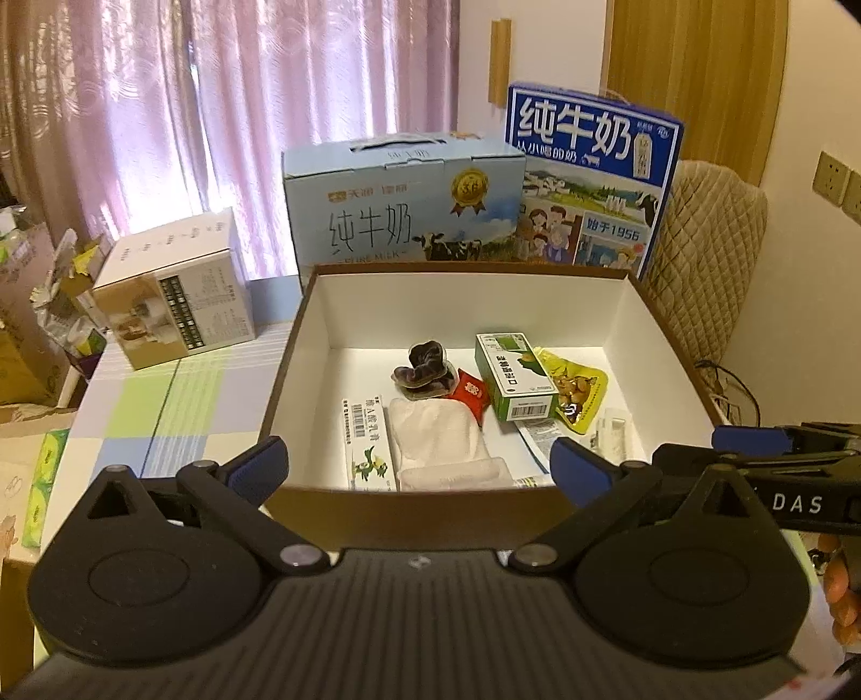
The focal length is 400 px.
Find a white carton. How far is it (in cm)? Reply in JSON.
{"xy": [173, 291], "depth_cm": 38.8}
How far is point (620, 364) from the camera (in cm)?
42.3
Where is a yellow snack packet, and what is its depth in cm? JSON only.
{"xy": [579, 393], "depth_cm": 39.5}
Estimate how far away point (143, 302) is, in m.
0.38
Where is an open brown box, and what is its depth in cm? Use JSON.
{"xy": [474, 302], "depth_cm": 42.3}
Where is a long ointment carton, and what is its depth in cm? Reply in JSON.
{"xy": [366, 447], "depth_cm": 33.9}
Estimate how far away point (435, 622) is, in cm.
4.6
